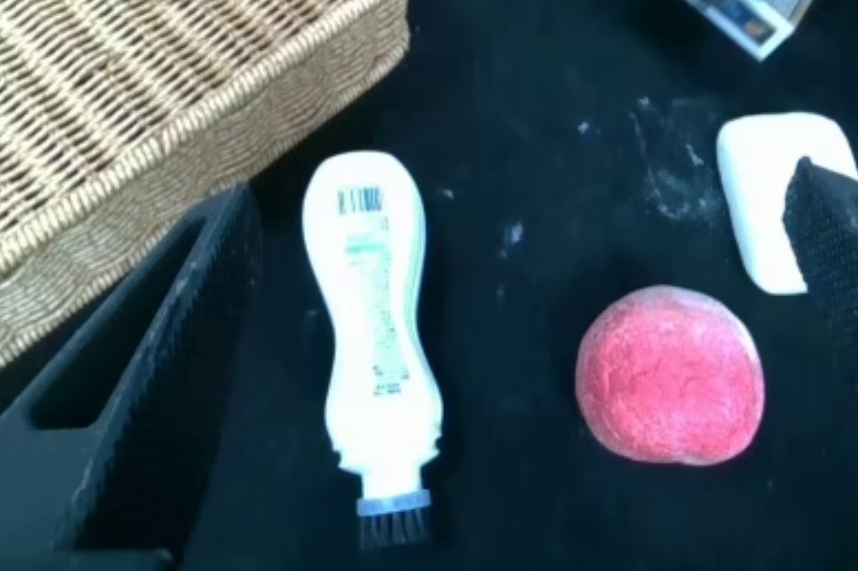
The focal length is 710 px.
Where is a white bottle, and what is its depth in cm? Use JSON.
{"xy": [362, 212], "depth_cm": 27.7}
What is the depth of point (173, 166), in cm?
25.9
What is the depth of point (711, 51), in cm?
37.7
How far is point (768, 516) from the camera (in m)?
0.291
